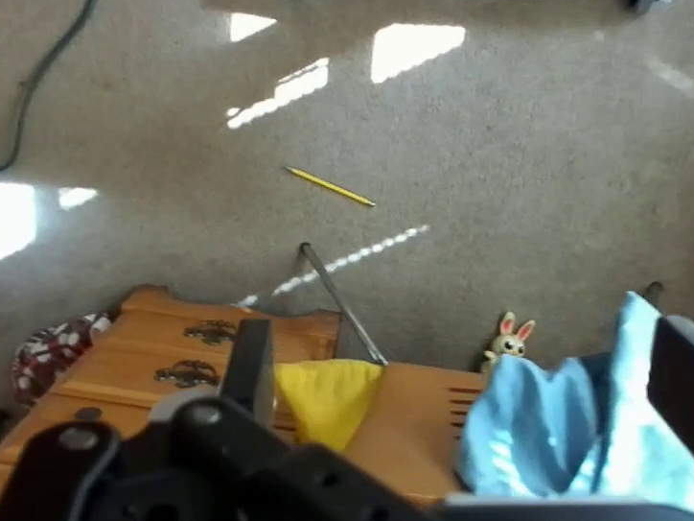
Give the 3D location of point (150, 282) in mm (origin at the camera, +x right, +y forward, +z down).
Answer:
(-359, 1274, 40)

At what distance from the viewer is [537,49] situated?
111.2 cm

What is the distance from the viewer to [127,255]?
126.4cm

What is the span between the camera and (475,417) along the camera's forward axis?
571mm

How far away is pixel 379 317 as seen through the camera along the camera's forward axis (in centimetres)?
125.6

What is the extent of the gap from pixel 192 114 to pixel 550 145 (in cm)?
59.5

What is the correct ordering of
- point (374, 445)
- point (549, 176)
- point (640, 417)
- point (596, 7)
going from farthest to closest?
point (549, 176) > point (596, 7) > point (374, 445) > point (640, 417)

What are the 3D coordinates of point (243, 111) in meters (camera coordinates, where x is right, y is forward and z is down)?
(-0.172, 1.165, -0.248)

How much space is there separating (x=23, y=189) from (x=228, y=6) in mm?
497

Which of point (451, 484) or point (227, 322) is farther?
point (227, 322)

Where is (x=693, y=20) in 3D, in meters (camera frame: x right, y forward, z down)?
(0.532, 1.090, -0.369)

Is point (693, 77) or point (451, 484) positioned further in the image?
point (693, 77)

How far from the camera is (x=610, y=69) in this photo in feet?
3.66

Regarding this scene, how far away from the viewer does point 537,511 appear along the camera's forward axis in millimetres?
96

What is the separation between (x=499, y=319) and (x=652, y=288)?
262 mm

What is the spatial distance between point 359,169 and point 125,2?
469 mm

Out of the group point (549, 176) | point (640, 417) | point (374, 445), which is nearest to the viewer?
point (640, 417)

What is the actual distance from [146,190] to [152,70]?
20.5 cm

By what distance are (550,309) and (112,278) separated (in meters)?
0.79

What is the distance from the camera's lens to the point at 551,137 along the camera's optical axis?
1150mm

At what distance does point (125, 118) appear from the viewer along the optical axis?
1.19 metres

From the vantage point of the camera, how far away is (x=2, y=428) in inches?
55.09

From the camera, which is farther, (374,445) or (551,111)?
(551,111)
